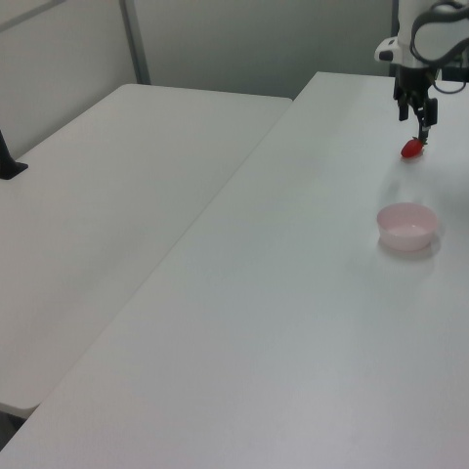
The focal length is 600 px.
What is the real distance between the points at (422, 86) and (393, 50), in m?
0.100
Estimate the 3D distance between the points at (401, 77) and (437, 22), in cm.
22.4
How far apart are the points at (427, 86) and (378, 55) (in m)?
0.123
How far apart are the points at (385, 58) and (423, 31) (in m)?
0.186
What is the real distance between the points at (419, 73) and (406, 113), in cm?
16.2
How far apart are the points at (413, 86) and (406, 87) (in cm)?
1.6
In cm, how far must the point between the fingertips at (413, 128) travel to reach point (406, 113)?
4.7
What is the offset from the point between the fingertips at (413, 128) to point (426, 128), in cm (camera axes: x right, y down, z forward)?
1.5, 1.0, -5.7
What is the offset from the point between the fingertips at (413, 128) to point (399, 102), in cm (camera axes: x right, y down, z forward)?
-3.3, -6.1, 0.3
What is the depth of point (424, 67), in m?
1.258
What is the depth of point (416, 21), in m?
1.095
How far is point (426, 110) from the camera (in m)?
1.265
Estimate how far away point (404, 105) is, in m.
1.379
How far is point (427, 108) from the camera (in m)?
1.262
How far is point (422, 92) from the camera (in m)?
1.272
